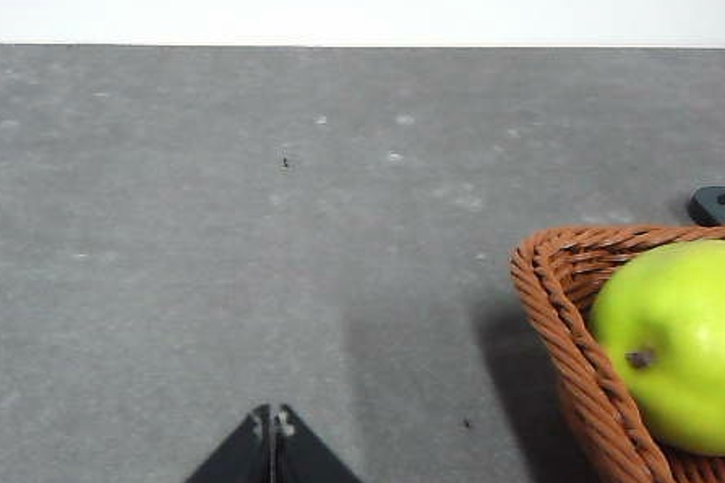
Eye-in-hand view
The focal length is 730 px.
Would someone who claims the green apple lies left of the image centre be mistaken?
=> Yes
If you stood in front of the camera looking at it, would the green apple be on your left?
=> Yes
